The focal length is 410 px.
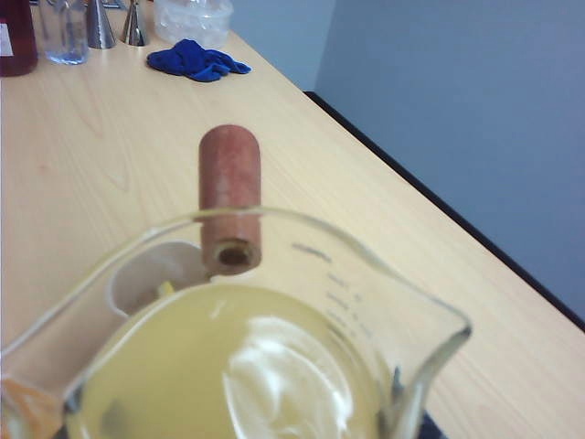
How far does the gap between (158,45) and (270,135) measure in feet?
1.164

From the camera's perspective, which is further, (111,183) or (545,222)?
(545,222)

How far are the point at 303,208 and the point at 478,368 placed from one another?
260 millimetres

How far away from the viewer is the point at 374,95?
2277 mm

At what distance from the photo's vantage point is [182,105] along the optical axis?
0.654 m

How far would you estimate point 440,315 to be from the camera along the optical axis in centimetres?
42.5

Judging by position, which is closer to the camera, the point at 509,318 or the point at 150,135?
the point at 509,318

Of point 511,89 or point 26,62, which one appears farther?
point 511,89

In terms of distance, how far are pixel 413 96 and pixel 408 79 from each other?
9.2cm

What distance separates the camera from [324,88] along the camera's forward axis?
8.727 feet

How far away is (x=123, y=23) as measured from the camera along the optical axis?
0.836 m

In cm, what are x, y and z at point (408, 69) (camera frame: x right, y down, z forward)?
(53.7, -72.5, 203.1)

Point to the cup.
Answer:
[255, 347]

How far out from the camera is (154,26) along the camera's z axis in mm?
874

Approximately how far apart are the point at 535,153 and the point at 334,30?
140.3cm

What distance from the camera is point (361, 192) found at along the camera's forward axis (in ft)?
1.913

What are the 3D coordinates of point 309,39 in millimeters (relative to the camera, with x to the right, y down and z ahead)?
(69, -1057, 2474)

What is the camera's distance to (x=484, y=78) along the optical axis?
1693mm
